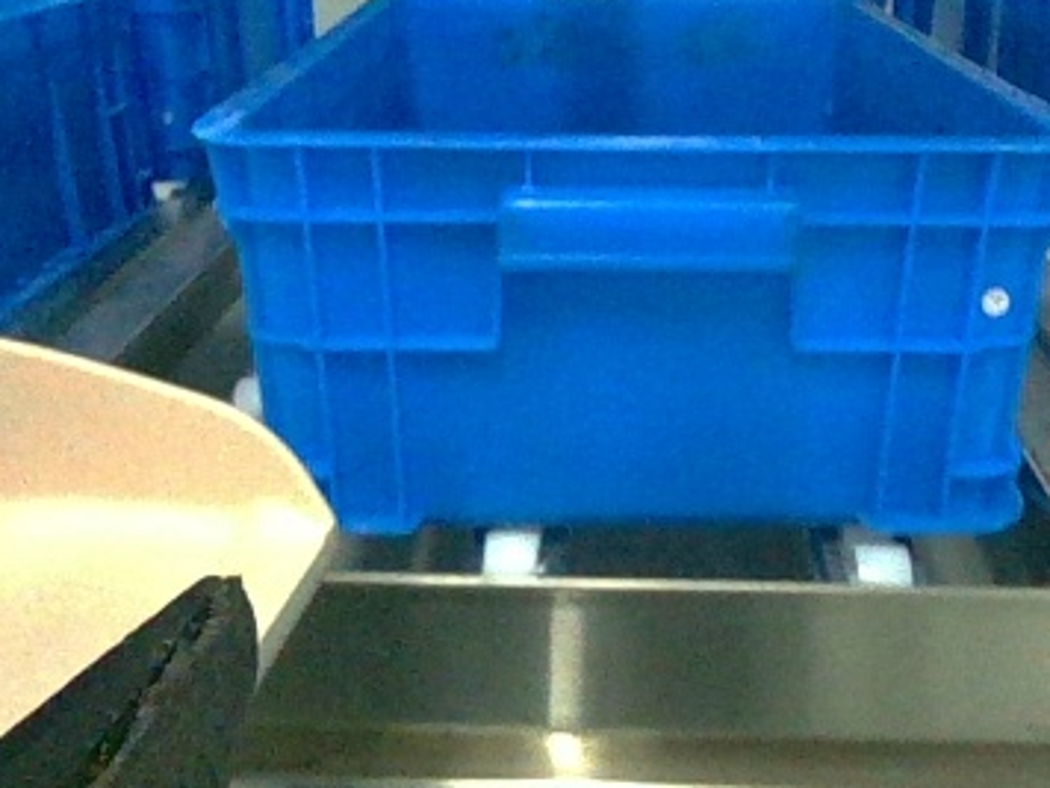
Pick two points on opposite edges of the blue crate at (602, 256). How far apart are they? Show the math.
Actual size ≈ 28.6 cm
Edges: (240, 256), (1042, 256)
Size in pixels = 1042 - 240 = 802 px
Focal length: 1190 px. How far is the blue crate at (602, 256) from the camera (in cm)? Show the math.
Distance = focal length × actual size / size in pixels = 1190 × 28.6 / 802 = 42.4 cm
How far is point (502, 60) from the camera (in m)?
0.801
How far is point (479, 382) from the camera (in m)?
0.443
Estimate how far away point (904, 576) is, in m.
0.461
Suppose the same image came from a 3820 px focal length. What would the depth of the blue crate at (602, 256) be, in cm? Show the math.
Distance = focal length × actual size / size in pixels = 3820 × 28.6 / 802 = 136.2 cm
